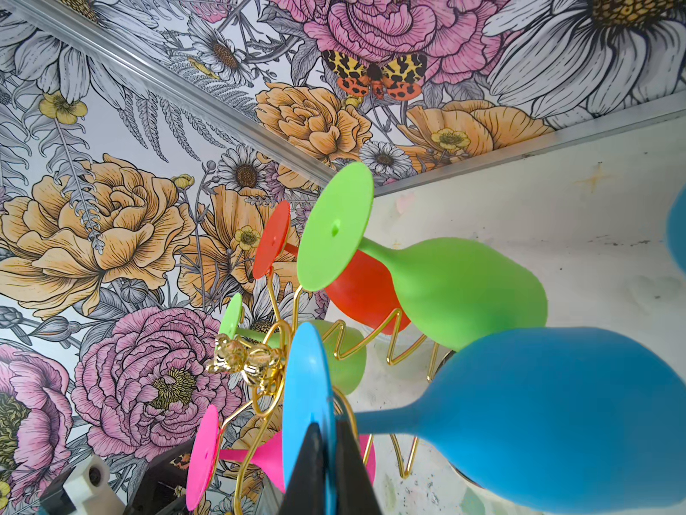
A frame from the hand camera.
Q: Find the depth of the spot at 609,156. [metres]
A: 0.352
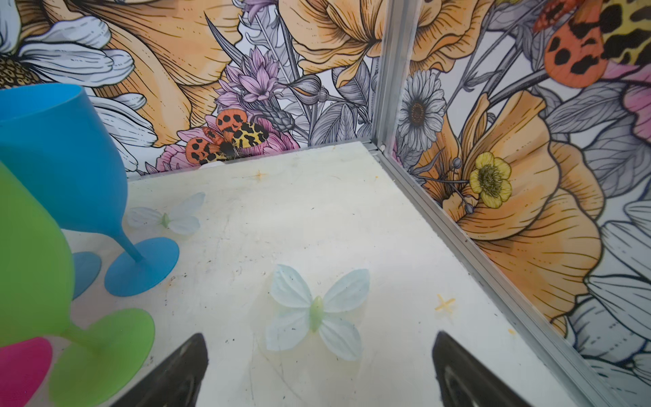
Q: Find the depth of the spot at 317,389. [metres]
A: 0.176
